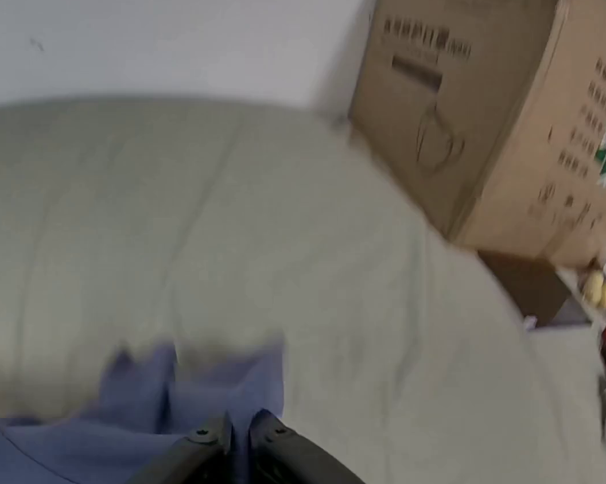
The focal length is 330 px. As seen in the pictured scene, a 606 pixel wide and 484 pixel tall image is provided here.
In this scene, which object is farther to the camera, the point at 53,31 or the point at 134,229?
the point at 53,31

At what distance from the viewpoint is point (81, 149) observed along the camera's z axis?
0.444 meters

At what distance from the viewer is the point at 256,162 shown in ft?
1.705

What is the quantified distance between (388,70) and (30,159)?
27.87 inches

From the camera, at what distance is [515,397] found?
0.950ft

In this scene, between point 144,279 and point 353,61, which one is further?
point 353,61

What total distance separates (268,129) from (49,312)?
0.560m

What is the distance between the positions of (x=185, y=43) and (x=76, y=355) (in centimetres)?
80.6

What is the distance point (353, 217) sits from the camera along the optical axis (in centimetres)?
46.4

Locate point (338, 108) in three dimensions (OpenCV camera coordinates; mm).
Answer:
(116, -396, 930)

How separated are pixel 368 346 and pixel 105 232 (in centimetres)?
29.8

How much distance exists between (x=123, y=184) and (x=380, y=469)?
0.434 m

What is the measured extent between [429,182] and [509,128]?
0.170 meters

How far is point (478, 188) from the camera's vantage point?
428mm

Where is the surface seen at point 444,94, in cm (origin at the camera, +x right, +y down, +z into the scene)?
(23.6, -23.9, 47.5)

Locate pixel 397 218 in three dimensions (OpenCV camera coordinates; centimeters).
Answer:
(14.7, -3.7, 49.9)

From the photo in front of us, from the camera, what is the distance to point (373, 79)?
2.321ft

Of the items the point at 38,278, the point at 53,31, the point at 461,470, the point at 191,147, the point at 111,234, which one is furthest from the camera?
the point at 53,31

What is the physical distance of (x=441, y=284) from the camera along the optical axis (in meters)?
0.400

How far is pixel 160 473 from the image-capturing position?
0.059 meters

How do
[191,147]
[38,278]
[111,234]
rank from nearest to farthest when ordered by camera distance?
[38,278] → [111,234] → [191,147]

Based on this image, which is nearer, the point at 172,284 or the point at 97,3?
the point at 172,284

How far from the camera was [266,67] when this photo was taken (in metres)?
0.811
